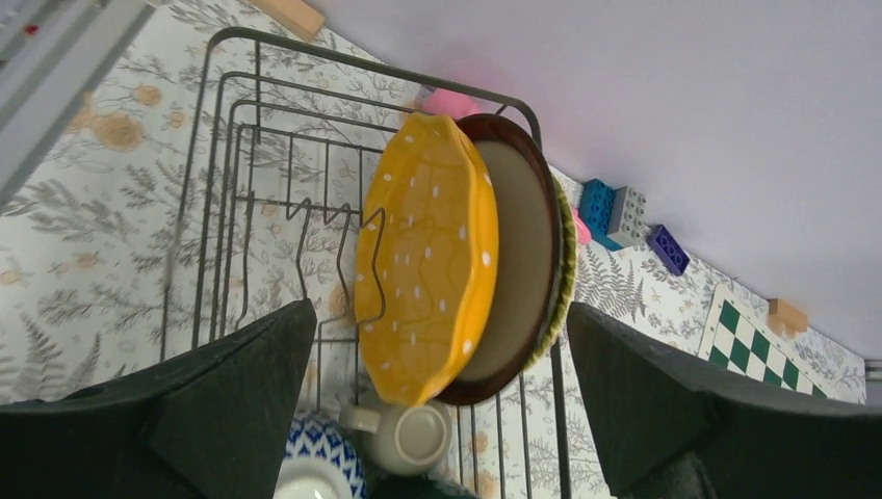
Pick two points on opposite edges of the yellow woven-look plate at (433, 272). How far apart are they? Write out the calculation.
Actual span ≈ 17.4 cm
Edges: (412, 404), (440, 117)
Apparent span = √((440 - 412)² + (404 - 117)²) = 288 px
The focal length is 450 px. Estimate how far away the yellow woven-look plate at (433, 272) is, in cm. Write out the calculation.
Depth = focal length · actual span / apparent span = 450 · 17.4 / 288 = 27.2 cm
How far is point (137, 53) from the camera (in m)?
0.356
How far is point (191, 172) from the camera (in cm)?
35.4
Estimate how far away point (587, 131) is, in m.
0.464
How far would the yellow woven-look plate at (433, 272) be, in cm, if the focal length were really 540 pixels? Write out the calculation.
Depth = focal length · actual span / apparent span = 540 · 17.4 / 288 = 32.6 cm
